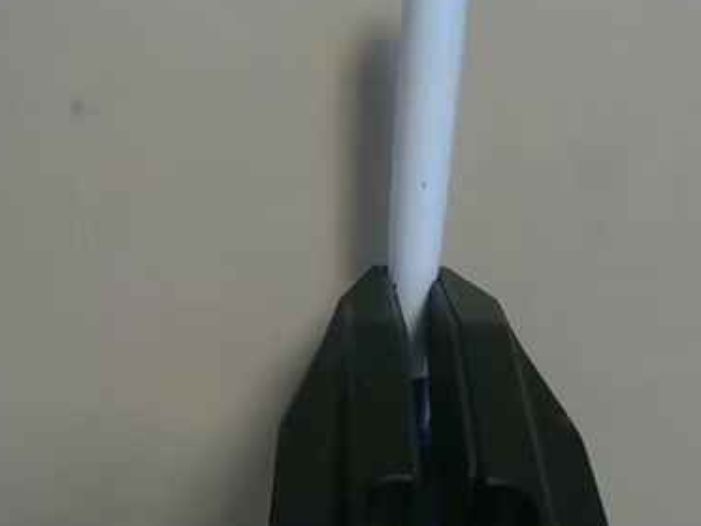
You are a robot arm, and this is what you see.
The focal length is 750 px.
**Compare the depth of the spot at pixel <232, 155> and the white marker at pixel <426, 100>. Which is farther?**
I think the spot at pixel <232, 155>.

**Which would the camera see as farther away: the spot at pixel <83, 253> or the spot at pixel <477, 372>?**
I'd go with the spot at pixel <83, 253>.

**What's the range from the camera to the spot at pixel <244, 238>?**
Its depth is about 14.1 cm.

